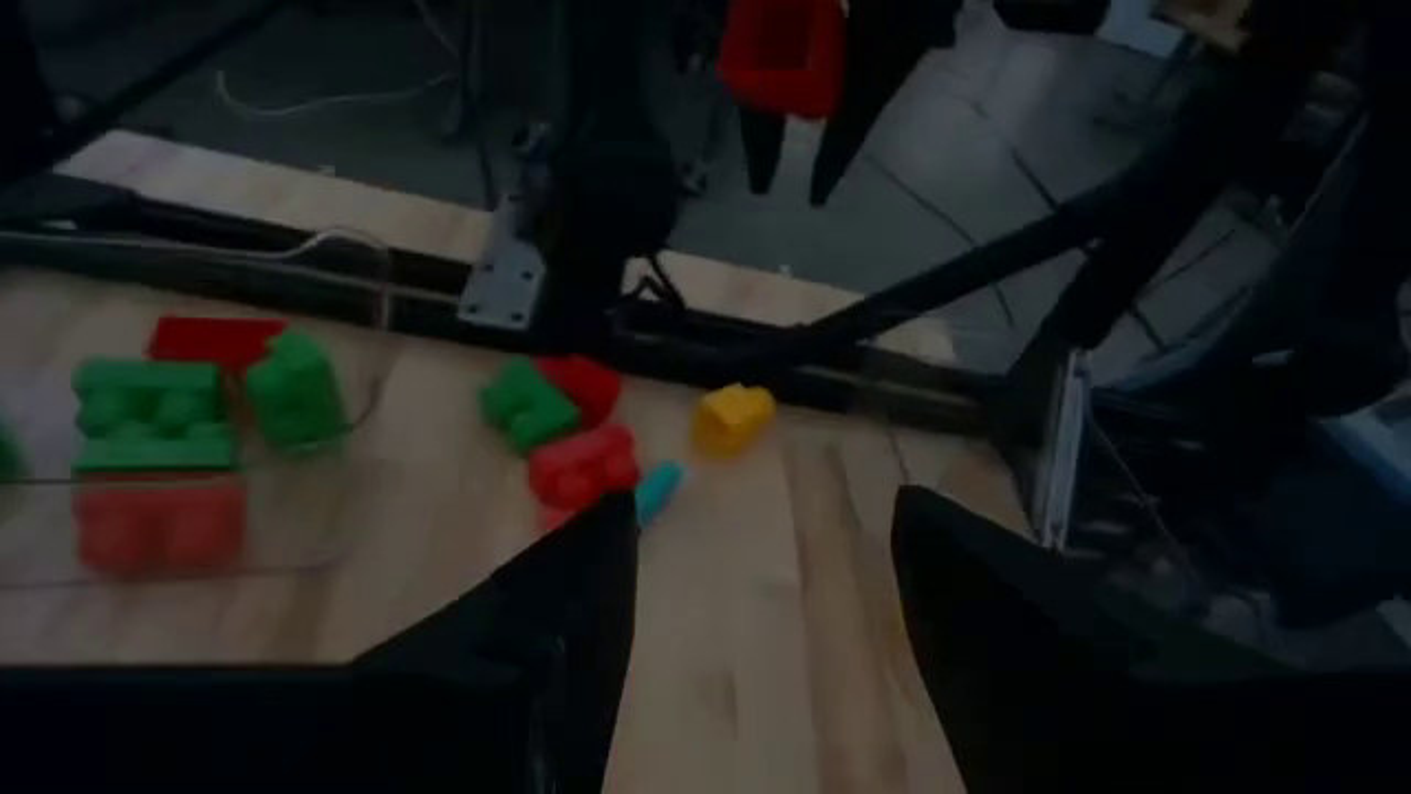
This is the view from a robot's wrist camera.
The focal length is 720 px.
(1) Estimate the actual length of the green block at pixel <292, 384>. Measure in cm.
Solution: 6cm.
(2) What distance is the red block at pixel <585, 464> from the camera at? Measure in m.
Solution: 0.43m.
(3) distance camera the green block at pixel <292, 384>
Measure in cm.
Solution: 37cm.
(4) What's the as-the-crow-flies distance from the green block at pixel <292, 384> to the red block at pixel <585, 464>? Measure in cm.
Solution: 16cm.
